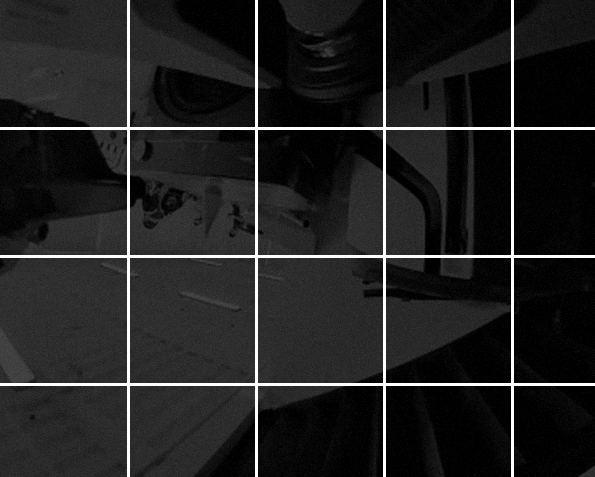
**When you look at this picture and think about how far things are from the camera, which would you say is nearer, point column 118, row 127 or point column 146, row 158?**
point column 146, row 158

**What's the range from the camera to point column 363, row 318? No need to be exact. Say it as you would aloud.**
one hundred eighty-nine centimetres

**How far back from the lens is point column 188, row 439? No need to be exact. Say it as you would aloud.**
one hundred forty-seven centimetres

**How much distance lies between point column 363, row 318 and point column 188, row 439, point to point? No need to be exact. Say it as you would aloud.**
one hundred forty-seven centimetres

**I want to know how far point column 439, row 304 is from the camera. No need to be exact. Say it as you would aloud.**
one hundred sixty-seven centimetres

